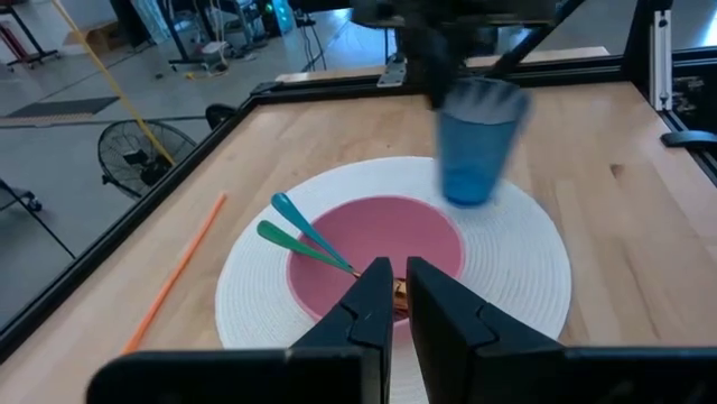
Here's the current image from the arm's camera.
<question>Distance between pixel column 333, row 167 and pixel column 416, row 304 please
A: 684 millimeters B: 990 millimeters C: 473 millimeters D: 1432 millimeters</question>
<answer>C: 473 millimeters</answer>
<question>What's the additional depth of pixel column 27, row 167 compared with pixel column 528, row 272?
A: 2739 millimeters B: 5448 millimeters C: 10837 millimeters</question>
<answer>A: 2739 millimeters</answer>
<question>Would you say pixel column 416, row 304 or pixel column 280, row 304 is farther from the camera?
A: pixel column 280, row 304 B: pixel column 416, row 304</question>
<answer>A: pixel column 280, row 304</answer>
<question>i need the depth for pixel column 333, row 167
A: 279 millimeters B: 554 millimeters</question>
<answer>B: 554 millimeters</answer>
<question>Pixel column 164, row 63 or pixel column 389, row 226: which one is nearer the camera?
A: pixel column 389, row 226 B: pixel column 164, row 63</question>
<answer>A: pixel column 389, row 226</answer>
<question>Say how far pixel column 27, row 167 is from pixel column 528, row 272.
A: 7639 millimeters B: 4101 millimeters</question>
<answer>B: 4101 millimeters</answer>
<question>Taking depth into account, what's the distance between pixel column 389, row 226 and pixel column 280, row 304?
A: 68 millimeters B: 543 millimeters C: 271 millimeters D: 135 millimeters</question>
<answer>D: 135 millimeters</answer>
